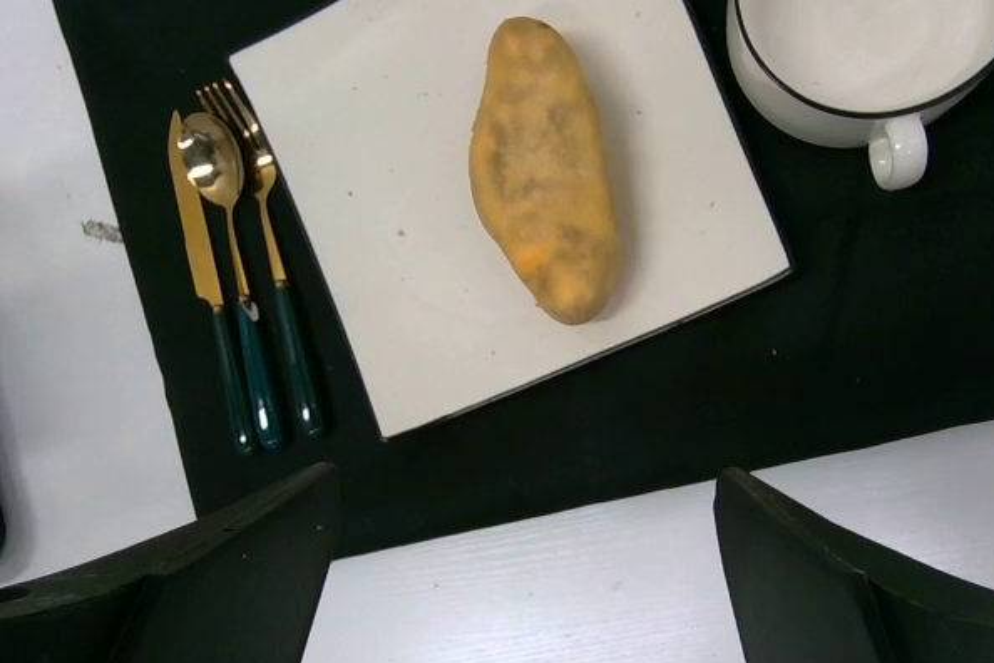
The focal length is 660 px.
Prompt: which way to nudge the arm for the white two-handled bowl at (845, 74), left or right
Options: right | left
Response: right

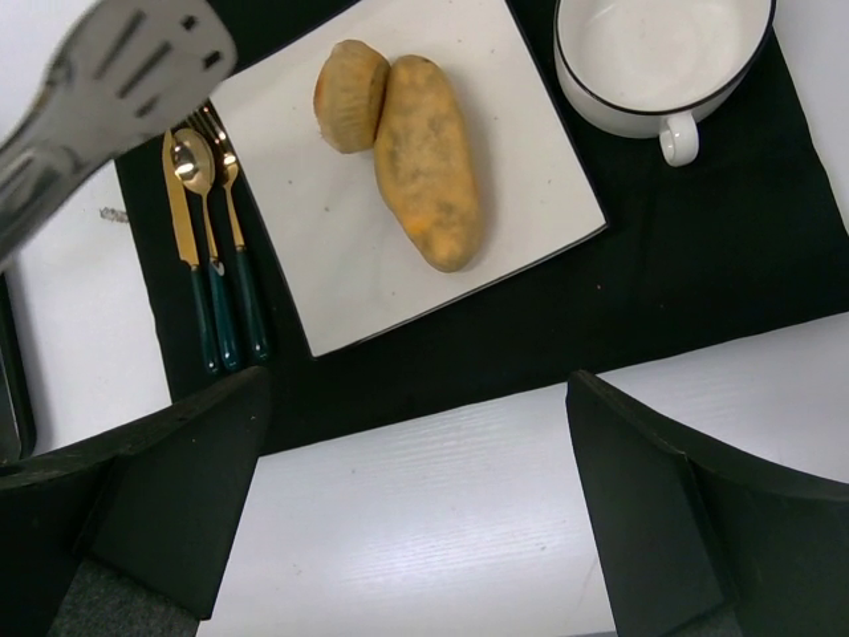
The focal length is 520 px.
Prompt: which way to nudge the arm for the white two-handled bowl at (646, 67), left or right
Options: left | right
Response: right

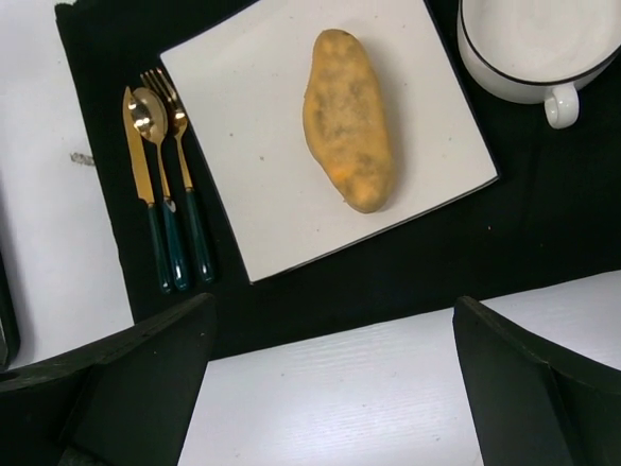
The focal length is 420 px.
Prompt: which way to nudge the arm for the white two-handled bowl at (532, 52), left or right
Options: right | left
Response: right

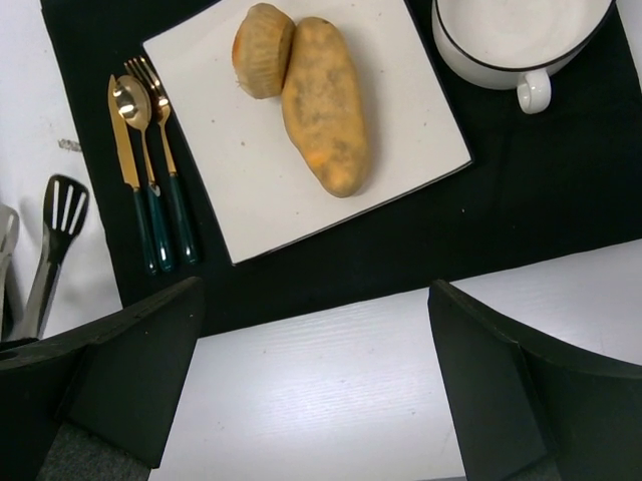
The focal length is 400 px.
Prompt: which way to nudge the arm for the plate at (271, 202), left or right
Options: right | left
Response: left

